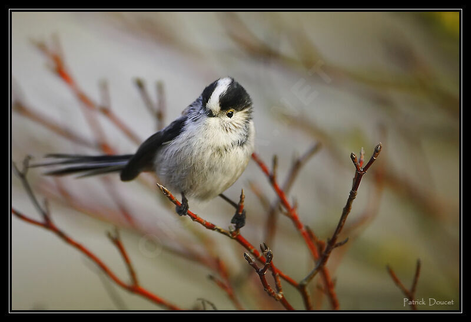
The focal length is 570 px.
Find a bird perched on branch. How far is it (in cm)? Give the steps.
Pixel: (185, 148)
Opposite edges: (32, 166), (254, 128)
Apparent size = √((254 − 32)² + (166 − 128)²) = 225 px
Actual size ≈ 10.8 cm
Depth = focal length × actual size ÷ apparent size = 570 × 10.8 ÷ 225 = 27.4 cm
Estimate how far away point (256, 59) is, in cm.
36.2
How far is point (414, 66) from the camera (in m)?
0.360
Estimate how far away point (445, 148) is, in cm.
34.7
